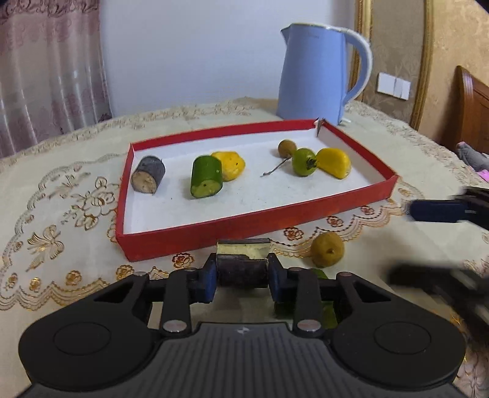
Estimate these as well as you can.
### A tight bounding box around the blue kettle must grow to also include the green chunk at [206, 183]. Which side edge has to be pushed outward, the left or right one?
Left

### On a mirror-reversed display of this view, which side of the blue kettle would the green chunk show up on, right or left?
Right

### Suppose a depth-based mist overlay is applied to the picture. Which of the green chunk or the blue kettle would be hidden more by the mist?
The blue kettle

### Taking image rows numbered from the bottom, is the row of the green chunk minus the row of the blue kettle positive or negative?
Negative

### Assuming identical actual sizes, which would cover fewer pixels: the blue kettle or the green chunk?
The blue kettle

